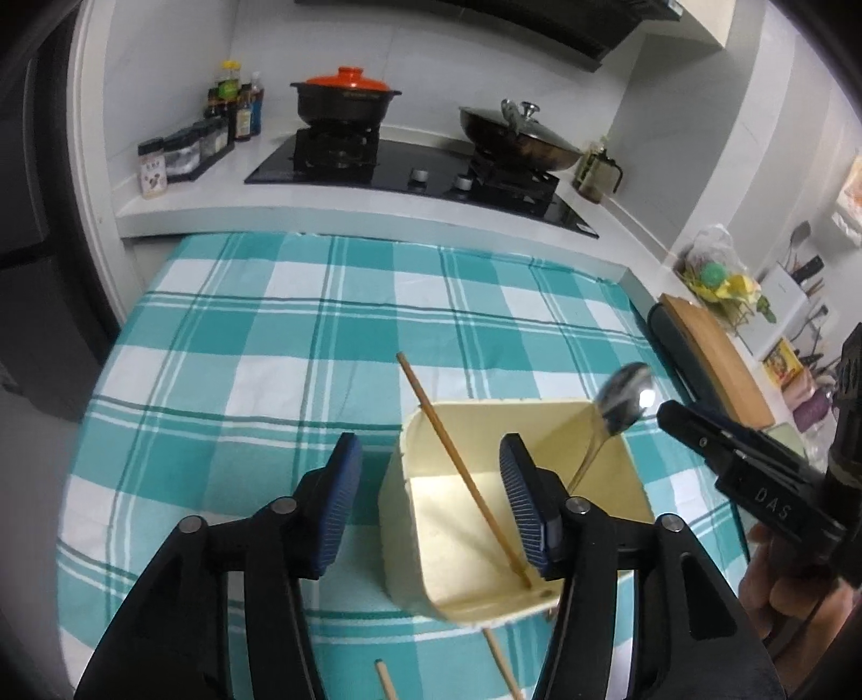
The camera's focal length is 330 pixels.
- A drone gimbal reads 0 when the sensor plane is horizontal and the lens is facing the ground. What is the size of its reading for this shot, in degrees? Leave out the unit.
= 44
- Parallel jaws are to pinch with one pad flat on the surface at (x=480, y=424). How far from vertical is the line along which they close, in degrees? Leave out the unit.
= 84
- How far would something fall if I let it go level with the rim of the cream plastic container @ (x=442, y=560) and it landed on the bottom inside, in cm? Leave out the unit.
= 12.0
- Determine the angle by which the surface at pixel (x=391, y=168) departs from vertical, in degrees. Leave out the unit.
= 89
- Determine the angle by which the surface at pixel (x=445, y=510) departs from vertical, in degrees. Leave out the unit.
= 88
